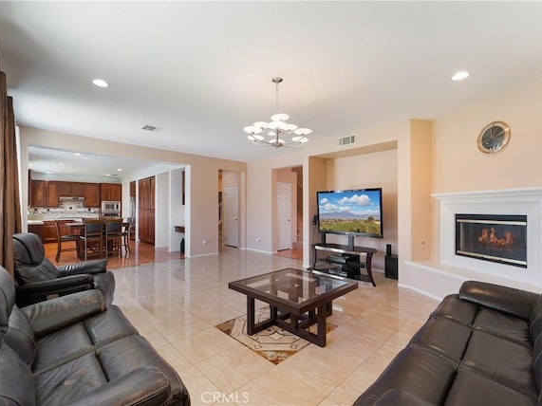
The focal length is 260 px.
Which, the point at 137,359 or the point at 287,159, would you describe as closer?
the point at 137,359

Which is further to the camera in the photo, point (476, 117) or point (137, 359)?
point (476, 117)

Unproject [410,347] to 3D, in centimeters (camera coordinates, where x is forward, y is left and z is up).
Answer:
(149, -81, -84)

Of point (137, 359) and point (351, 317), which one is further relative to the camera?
point (351, 317)

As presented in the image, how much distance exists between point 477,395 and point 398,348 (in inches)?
48.0

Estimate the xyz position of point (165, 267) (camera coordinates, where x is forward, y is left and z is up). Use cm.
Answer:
(516, 213, -129)

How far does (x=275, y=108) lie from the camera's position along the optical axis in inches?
135

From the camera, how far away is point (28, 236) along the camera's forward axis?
9.08 feet

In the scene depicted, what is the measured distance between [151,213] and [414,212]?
23.6 feet

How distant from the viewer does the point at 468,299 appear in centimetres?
205

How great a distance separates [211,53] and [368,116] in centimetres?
248

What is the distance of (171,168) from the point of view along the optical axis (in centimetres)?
687

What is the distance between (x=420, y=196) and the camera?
12.5ft

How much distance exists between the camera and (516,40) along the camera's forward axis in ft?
6.88

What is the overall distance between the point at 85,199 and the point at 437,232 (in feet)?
36.0

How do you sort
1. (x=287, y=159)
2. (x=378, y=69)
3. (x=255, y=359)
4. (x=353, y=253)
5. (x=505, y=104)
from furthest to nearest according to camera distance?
(x=287, y=159) → (x=353, y=253) → (x=505, y=104) → (x=378, y=69) → (x=255, y=359)

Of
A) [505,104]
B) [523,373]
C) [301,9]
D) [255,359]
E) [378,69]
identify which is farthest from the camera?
[505,104]

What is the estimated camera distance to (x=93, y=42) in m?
2.03

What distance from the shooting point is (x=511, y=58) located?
2367 millimetres

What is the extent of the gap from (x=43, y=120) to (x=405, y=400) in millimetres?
5273

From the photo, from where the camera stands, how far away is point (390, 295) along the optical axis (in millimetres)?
3532

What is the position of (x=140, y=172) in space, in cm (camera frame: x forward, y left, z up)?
(851, 435, 103)

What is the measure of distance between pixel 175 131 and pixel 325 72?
2.89 m
